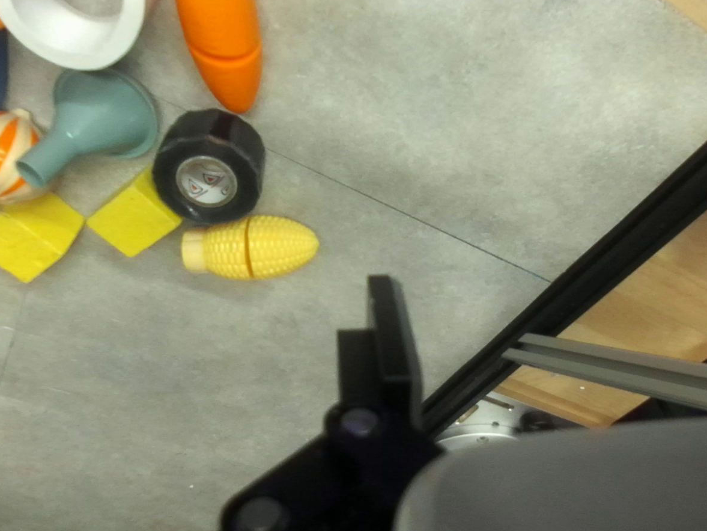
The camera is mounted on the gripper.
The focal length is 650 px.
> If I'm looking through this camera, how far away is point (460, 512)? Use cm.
7.2
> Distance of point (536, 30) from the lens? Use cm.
31.2
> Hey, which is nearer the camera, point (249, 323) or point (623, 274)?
point (623, 274)
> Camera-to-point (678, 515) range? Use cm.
7.0
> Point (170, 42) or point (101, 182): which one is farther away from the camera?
point (101, 182)
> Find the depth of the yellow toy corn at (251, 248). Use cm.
36.2
